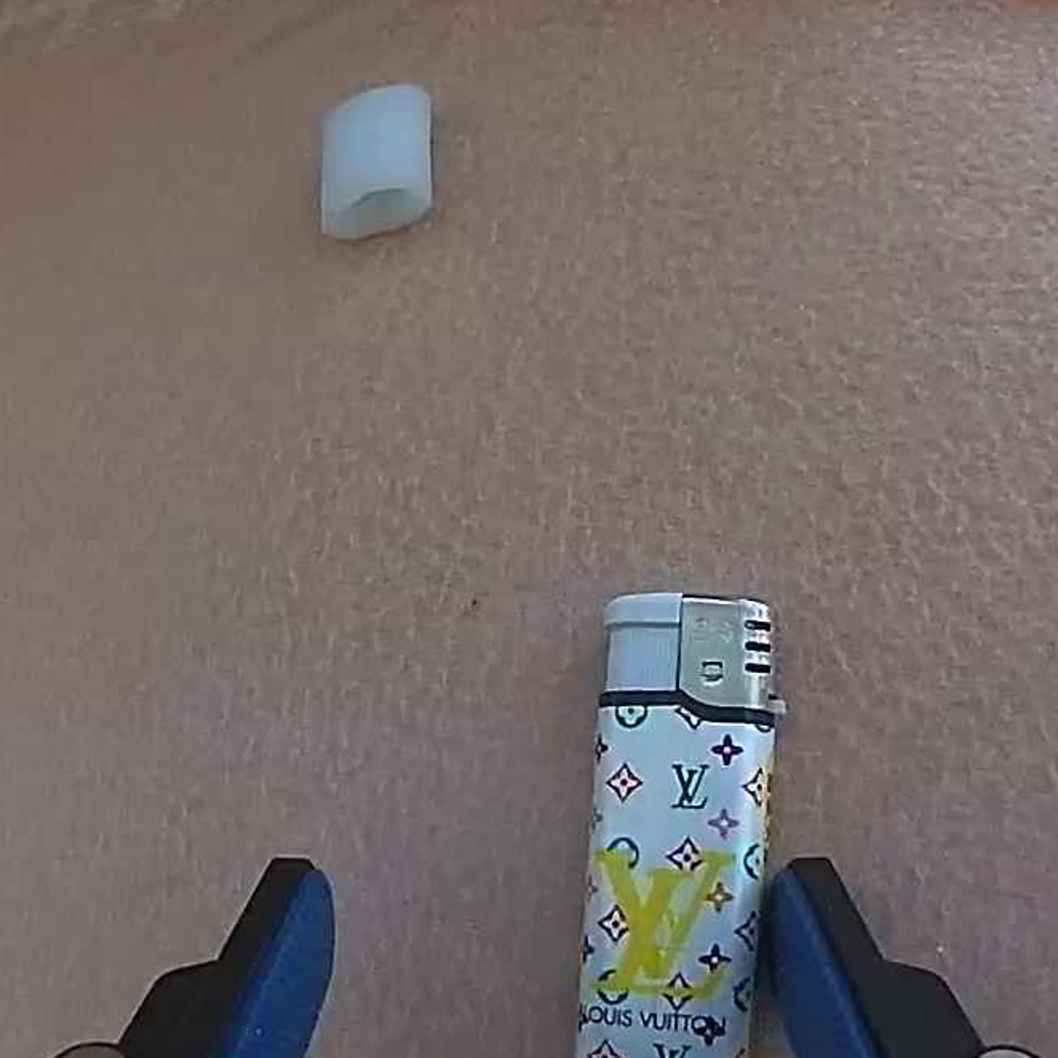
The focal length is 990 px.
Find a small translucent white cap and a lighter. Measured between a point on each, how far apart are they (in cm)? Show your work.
Small translucent white cap: at (376, 155), depth ≈ 16.5 cm
Lighter: at (686, 718), depth ≈ 12.3 cm
Offset in the image plane ≈ 10.9 cm
Depth offset = 16.5 - 12.3 = 4.2 cm
Total distance = √(offset in the image plane² + depth offset²) = √(10.9² + 4.2²) = 11.7 cm
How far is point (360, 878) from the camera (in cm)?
14.4
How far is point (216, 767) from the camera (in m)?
0.157
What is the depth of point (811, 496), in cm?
13.6
